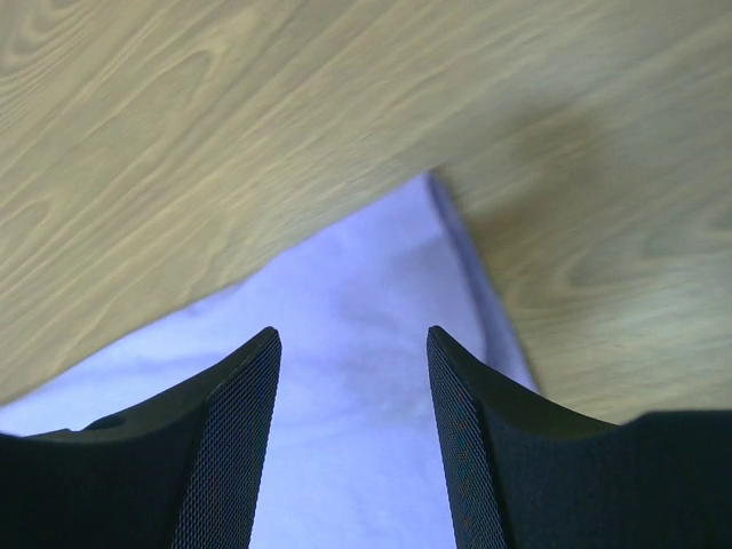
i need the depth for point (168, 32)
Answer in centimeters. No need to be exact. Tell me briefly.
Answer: From the lens, point (168, 32) is about 22 cm away.
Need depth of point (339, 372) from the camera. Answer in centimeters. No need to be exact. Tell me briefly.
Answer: In this image, the depth of point (339, 372) is roughly 23 cm.
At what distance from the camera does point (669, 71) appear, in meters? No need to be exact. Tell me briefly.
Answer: The range from the camera to point (669, 71) is 0.15 m.
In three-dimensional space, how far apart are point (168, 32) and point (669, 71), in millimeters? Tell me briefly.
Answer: The 3D distance between point (168, 32) and point (669, 71) comes to 213 mm.
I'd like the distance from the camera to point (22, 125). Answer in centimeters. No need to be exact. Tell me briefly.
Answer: Point (22, 125) appears at a camera distance of 27 cm.
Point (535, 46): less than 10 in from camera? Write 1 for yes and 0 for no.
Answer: 1
